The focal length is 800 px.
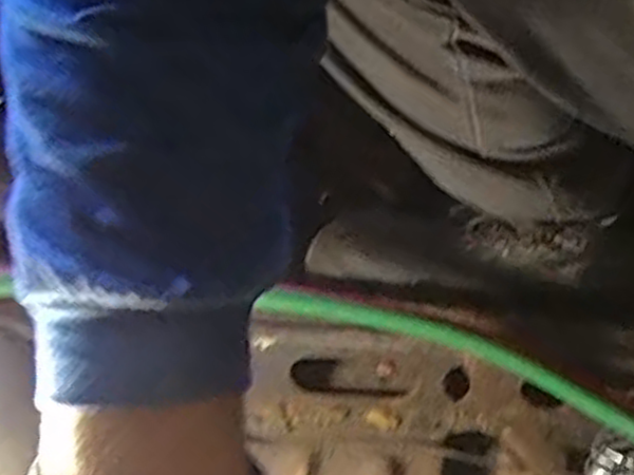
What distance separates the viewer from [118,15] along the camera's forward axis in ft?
0.835

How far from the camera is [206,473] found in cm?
28.0

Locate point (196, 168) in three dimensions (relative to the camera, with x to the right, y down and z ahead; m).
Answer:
(-0.038, -0.022, 0.268)

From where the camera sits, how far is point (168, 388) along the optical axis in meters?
0.268

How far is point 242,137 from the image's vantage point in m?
0.280

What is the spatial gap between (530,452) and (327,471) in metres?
0.139

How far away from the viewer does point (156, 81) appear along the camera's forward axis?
262 mm

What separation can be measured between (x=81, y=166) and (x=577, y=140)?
0.325m

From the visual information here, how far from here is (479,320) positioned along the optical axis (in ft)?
1.846

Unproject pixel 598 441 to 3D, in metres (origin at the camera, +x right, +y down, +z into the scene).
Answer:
(0.193, 0.140, 0.532)

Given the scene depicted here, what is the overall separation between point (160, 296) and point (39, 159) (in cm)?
6.1

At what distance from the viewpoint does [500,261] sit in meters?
0.582

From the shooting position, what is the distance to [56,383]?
0.280 metres

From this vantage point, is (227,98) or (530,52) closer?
(227,98)

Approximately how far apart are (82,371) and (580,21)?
27.7 centimetres

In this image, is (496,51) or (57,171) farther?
(496,51)

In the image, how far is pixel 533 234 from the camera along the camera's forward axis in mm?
573

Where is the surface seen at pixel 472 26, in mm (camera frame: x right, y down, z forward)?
(77, -104, 390)

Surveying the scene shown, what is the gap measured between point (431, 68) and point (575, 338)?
0.814ft

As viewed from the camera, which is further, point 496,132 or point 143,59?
point 496,132

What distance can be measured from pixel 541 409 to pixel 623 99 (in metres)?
0.234

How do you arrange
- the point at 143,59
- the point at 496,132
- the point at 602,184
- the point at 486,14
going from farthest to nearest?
the point at 602,184, the point at 496,132, the point at 486,14, the point at 143,59

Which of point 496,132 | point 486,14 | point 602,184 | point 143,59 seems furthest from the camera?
point 602,184
